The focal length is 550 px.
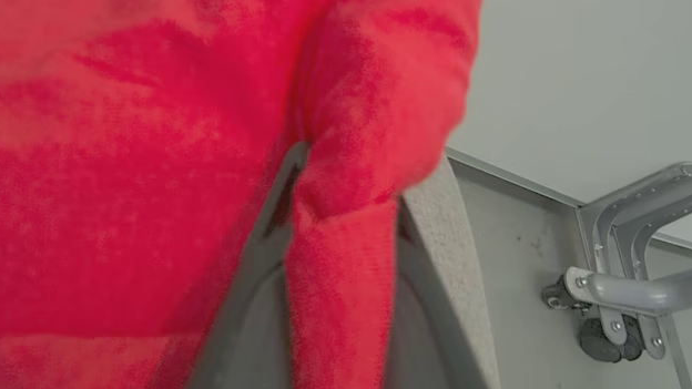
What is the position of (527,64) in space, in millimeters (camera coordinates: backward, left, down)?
(-645, -219, -157)

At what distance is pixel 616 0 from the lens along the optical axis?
1.831 ft

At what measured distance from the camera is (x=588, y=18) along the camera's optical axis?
0.581 m

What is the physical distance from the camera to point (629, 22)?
23.07 inches

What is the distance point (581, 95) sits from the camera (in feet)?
2.304

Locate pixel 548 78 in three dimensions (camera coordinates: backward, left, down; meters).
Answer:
(-0.670, -0.254, -0.147)

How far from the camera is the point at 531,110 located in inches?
28.82

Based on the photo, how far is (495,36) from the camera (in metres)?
0.597

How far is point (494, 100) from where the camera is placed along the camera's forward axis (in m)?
0.707

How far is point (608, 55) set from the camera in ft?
2.083

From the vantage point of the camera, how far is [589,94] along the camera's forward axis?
70.2 cm

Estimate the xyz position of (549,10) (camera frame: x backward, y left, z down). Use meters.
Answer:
(-0.568, -0.220, -0.199)
